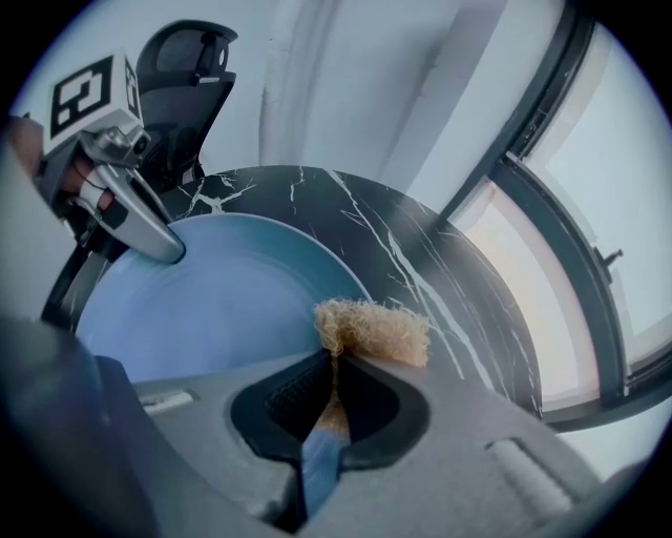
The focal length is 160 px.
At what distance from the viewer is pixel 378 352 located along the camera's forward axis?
98 millimetres

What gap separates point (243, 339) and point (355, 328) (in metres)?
0.084

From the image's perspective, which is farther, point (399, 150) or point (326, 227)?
point (399, 150)

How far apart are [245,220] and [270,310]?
0.081m

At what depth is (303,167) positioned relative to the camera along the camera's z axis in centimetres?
28.0

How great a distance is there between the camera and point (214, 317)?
0.343 ft

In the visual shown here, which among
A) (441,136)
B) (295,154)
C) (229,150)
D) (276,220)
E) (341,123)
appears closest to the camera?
(276,220)

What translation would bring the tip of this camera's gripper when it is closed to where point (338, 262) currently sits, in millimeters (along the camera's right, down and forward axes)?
(8, -59, 20)

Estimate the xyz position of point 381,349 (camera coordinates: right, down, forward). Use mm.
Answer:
(30, 53, 97)

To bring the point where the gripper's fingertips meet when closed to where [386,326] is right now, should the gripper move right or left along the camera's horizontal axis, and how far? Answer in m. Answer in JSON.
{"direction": "right", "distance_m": 0.040}

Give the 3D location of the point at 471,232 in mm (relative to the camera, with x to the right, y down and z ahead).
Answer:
(505, -140, 481)

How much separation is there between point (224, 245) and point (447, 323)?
250 mm

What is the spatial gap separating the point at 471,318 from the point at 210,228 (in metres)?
0.320

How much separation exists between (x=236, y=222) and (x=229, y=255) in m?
0.031

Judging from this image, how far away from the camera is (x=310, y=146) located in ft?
2.212

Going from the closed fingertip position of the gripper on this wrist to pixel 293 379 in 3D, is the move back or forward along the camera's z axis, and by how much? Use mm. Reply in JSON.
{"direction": "back", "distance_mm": 43}

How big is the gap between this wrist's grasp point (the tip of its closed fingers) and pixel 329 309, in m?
0.025

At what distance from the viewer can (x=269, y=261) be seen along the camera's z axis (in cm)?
13.4

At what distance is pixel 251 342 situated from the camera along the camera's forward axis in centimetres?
10.4

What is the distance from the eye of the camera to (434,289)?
0.600 feet

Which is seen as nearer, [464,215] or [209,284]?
[209,284]

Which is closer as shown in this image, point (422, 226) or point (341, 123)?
point (422, 226)

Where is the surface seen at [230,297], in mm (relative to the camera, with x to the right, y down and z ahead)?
(-88, 23, 116)

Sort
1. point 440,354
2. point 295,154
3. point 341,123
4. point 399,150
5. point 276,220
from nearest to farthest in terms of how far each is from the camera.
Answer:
point 440,354, point 276,220, point 399,150, point 341,123, point 295,154

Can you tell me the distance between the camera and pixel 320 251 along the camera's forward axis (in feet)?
0.425

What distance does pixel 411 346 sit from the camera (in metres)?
0.093

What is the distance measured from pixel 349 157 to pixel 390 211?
0.369m
